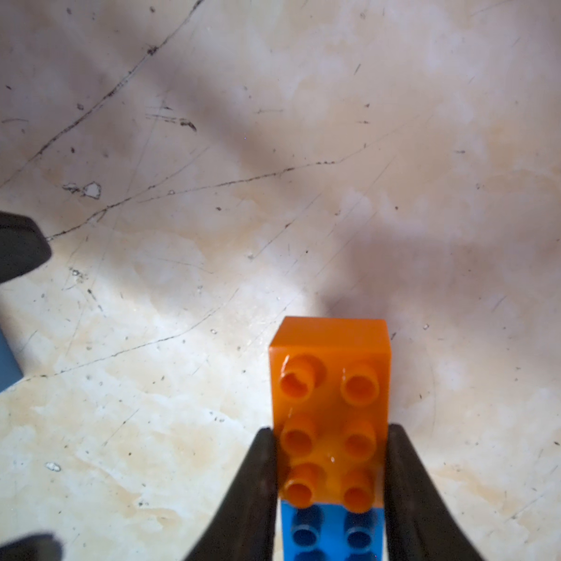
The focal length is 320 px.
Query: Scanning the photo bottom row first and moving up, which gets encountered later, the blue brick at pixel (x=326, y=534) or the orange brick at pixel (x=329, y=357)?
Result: the orange brick
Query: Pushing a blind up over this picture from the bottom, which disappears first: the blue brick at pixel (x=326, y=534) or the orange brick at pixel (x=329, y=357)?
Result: the blue brick
